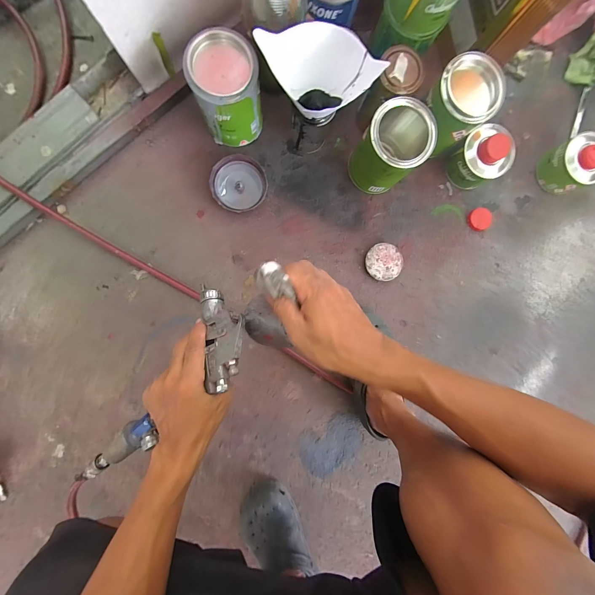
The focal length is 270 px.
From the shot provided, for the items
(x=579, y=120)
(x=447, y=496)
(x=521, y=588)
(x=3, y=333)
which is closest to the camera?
(x=521, y=588)

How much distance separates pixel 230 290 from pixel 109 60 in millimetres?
485

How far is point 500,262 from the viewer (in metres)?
0.595

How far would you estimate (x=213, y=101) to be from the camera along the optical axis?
0.415 meters

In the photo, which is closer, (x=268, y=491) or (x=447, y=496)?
(x=447, y=496)

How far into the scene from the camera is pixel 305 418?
0.575m

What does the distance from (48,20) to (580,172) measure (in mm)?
1084

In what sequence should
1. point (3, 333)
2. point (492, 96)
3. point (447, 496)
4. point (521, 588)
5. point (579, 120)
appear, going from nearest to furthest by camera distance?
point (521, 588) → point (447, 496) → point (492, 96) → point (3, 333) → point (579, 120)

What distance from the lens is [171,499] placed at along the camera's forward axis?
289mm

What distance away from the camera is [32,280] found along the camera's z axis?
0.519 meters

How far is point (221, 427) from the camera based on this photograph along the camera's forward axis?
56.7cm

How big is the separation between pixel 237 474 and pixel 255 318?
42.4cm

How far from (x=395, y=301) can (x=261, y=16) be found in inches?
20.79

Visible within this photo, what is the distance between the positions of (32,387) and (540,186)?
114.2 cm

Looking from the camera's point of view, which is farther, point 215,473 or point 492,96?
point 215,473

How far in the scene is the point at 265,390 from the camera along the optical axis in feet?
1.865

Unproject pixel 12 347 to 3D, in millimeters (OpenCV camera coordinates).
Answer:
(-556, 98, 528)

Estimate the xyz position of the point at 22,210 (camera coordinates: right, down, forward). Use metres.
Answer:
(-0.506, -0.161, 0.500)

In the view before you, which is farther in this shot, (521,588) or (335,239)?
(335,239)

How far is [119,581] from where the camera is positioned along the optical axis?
249 mm

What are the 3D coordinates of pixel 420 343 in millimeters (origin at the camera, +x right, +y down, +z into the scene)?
(266, 98, 584)

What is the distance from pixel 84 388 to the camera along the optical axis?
0.540 metres

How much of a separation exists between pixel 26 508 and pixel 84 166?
2.260 ft
